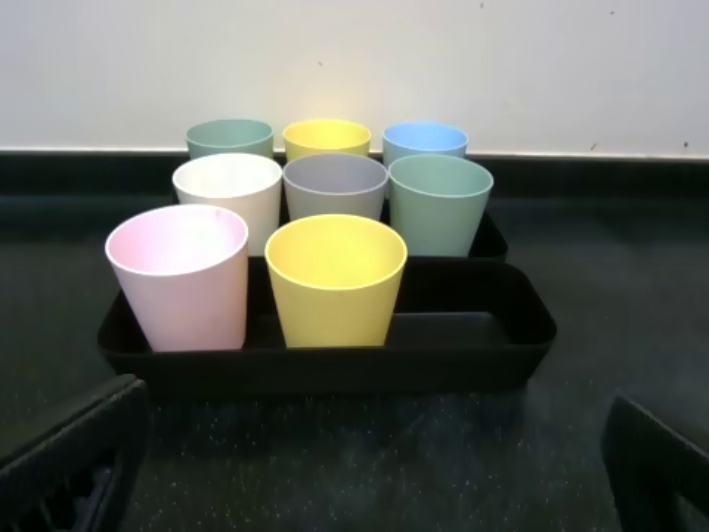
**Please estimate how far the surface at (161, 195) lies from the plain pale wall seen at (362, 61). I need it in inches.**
Just about 9.3in.

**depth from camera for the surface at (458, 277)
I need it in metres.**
I'd say 0.335m.

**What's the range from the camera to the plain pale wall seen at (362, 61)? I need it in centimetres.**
Close to 44.2cm.

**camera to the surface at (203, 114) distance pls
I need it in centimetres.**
Roughly 45.8cm.

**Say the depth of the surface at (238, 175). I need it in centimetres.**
37.3cm or so.

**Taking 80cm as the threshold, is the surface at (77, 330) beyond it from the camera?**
No.

